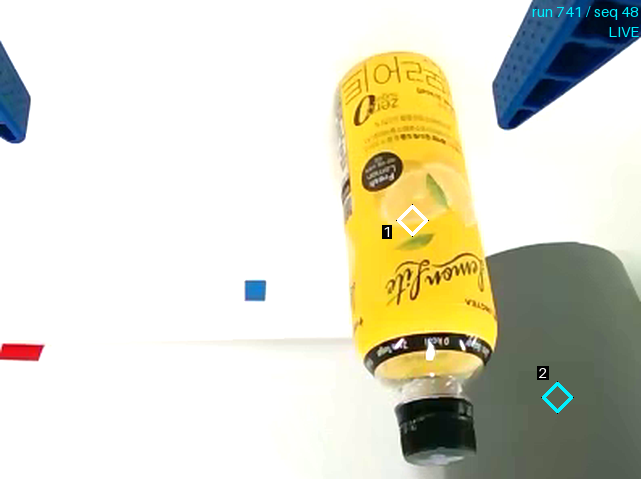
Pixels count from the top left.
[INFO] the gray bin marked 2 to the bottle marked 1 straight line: 22.6 cm
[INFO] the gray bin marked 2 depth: 42.8 cm
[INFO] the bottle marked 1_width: 6.0 cm
